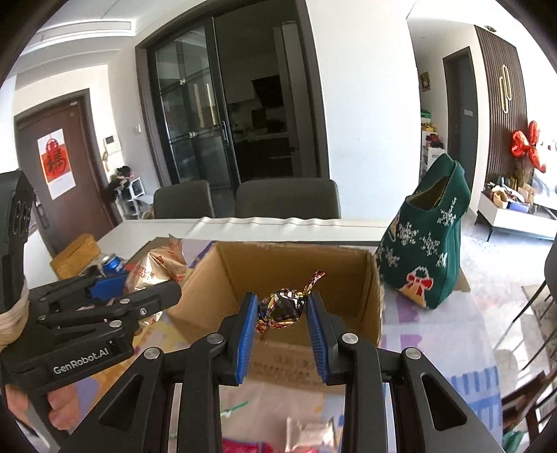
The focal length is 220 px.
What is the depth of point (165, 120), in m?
1.508
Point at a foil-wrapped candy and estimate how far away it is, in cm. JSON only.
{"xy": [284, 307], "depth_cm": 11.6}
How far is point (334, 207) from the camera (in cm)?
66.7
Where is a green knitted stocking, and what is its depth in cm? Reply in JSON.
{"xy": [428, 251], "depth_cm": 28.3}
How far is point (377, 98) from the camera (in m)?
0.954
